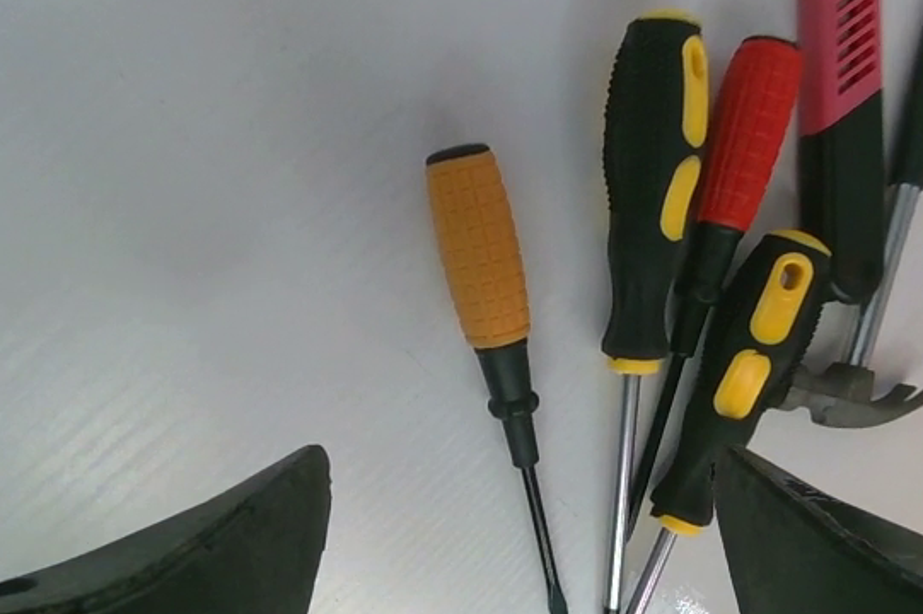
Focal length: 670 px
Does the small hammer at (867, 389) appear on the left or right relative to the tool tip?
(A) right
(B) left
(A)
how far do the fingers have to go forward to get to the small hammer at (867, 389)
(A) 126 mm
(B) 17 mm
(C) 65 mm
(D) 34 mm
(C)
